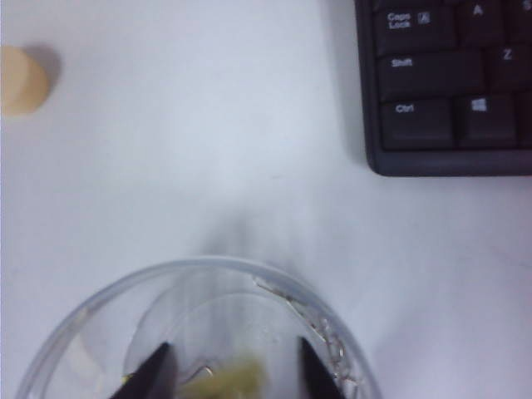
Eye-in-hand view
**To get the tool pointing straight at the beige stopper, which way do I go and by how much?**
11.5 centimetres to the left / 4.2 centimetres up.

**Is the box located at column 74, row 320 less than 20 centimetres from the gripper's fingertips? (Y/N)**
Y.

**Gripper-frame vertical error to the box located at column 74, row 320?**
4.7 centimetres down.

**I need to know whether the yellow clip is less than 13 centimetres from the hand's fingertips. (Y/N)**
Y.

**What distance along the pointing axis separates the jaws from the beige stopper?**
12.5 centimetres.

